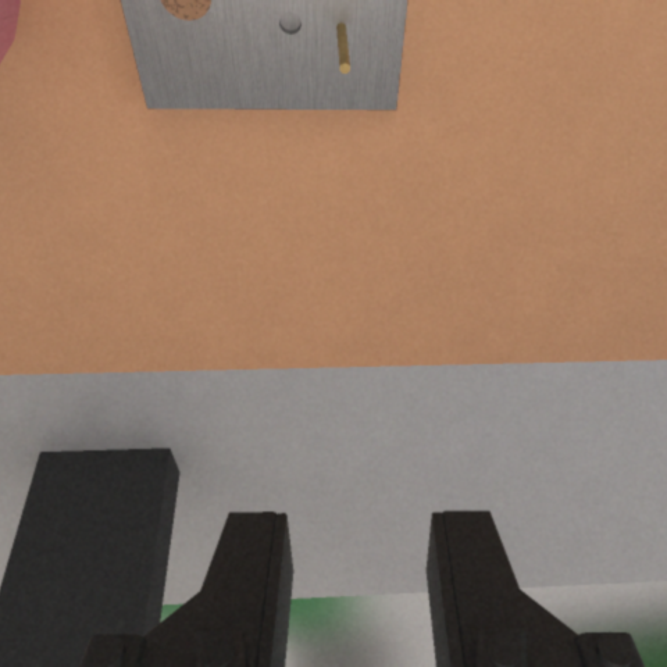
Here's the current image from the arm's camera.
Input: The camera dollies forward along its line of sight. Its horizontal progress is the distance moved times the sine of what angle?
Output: ~51°.
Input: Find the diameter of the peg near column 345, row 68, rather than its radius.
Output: ~0.6 centimetres.
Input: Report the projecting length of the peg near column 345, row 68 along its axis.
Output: ~4.7 centimetres.
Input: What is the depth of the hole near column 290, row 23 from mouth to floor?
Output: ~0.5 centimetres.
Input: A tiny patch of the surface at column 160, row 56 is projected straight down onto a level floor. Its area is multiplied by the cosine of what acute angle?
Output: ~0°.
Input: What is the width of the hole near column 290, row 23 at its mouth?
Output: ~1.3 centimetres.
